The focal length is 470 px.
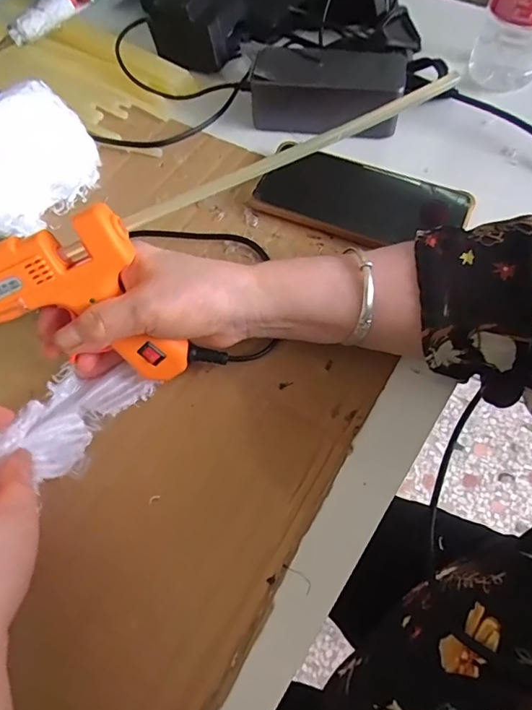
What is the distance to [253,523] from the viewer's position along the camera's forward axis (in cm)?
27.4

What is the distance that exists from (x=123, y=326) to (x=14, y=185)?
210mm

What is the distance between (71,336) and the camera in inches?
10.22

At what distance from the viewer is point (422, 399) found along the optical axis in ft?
1.16

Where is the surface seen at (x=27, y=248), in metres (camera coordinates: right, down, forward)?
(-0.128, -0.057, 0.248)

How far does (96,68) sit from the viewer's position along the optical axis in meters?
0.47

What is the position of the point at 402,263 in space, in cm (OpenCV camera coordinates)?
(8.1, -5.4, 27.7)

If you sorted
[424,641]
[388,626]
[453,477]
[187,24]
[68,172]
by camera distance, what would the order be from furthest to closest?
[453,477], [187,24], [68,172], [388,626], [424,641]

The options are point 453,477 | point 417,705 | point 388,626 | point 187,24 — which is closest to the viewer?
point 417,705

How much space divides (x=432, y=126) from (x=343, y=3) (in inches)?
7.54

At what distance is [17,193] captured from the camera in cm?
37.4

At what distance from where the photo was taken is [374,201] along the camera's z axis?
53.2 centimetres

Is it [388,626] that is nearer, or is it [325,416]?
[325,416]

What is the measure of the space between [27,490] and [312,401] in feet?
0.56

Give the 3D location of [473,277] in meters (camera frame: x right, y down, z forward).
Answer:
(0.121, -0.045, 0.270)

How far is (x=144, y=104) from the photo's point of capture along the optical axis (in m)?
0.45

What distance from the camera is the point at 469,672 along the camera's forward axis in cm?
24.6

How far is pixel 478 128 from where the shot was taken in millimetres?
424

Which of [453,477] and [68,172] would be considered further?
[453,477]

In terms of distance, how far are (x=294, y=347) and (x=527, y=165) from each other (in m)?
0.28

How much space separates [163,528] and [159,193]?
274 millimetres
